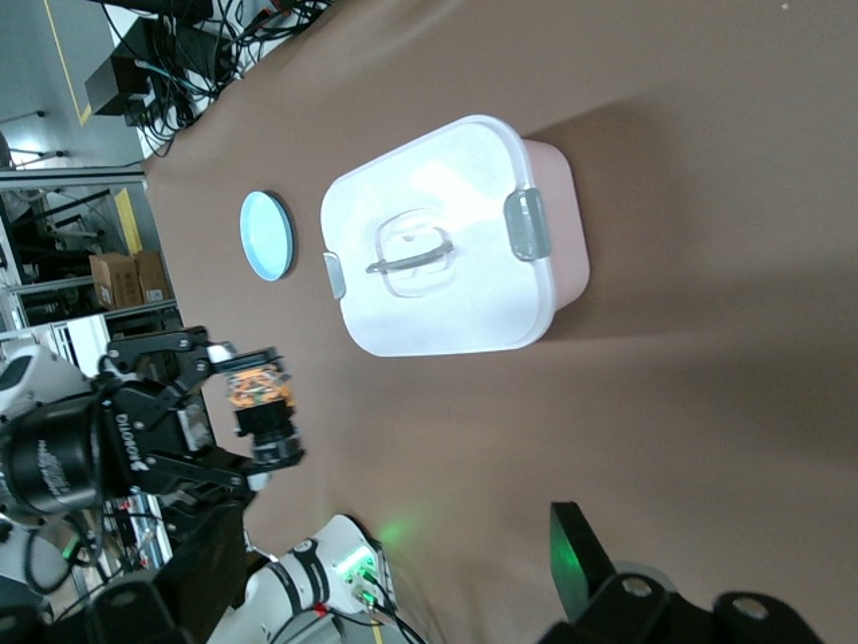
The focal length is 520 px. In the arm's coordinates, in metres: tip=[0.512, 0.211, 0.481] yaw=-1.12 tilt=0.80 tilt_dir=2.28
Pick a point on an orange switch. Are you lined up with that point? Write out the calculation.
Orange switch: pixel (258, 388)
Where the gripper would land, going straight down: (769, 274)
Gap right in the image ≈ -0.178 m
Gap up in the image ≈ -0.026 m
Image right, in the arm's axes = (cos(yaw), sin(yaw)) = (cos(-1.12), sin(-1.12)) = (0.436, -0.900)
Image up, in the arm's axes = (-sin(yaw), cos(yaw)) = (0.900, 0.436)
Move = gap right * image right + gap up * image up = -0.178 * (0.436, -0.900) + (-0.026) * (0.900, 0.436) = (-0.101, 0.149) m
New position = tip + move = (0.512, 0.211) + (-0.101, 0.149) = (0.411, 0.360) m
Length of the move = sqrt((-0.101)^2 + 0.149^2) = 0.180 m
Lined up (within 0.02 m)? 0.180 >= 0.02, so no
